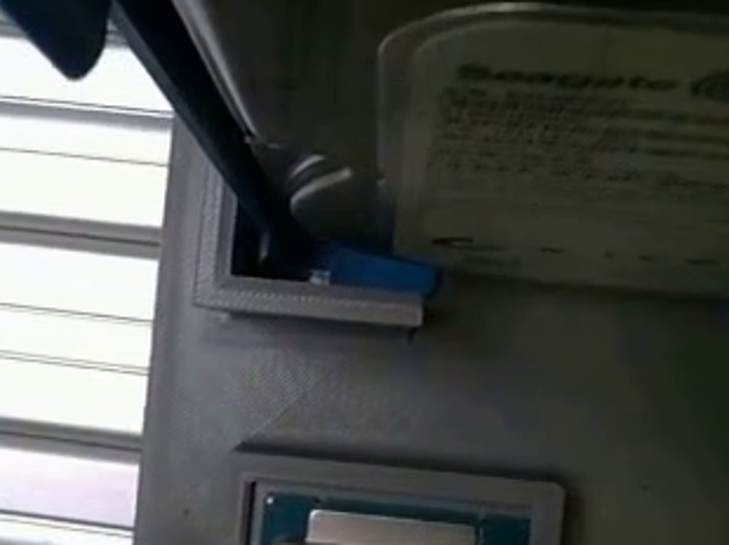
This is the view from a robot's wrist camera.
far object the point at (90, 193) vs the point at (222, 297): The point at (90, 193).
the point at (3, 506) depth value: 172 millimeters.
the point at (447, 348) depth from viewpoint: 167 millimeters.
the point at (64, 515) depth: 171 millimeters.
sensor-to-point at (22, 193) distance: 176 millimeters.
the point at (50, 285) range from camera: 174 millimeters.
